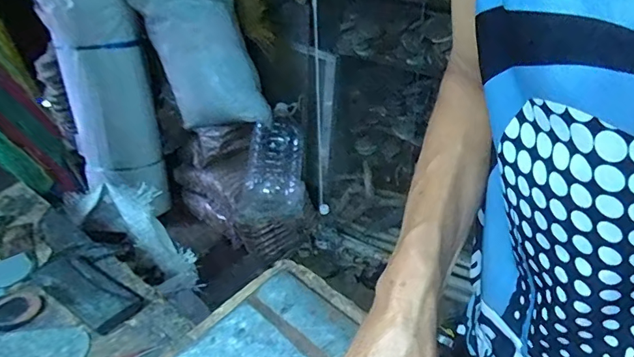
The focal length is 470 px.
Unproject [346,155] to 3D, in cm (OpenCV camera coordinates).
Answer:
(13.5, -9.7, 198.0)

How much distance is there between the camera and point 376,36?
1576mm

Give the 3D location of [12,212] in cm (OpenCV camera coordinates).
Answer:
(-46.2, 5.3, 82.6)

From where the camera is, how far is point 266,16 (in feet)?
6.161

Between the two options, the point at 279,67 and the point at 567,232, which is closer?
the point at 567,232

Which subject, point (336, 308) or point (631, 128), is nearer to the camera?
point (631, 128)

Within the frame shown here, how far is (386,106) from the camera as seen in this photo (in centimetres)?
174.1

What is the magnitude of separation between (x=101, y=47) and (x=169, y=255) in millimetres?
1177

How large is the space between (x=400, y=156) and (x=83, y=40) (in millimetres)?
1202

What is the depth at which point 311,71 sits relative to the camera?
183.7 cm

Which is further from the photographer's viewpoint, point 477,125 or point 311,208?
point 311,208

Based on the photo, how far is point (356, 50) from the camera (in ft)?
5.283

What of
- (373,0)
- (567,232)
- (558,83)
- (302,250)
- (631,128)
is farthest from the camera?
(302,250)

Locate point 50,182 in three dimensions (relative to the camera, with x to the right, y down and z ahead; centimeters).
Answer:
(-47.4, 0.9, 95.9)

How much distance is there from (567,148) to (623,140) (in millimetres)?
33

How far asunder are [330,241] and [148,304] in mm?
1243

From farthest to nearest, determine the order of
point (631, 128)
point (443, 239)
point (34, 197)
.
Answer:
point (34, 197)
point (443, 239)
point (631, 128)

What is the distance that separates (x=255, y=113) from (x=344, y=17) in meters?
0.517

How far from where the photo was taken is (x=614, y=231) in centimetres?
19.4

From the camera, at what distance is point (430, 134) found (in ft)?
1.282

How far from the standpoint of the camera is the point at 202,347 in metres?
0.479

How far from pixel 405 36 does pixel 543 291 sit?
1.403 m

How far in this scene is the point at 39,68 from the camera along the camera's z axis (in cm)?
236.3
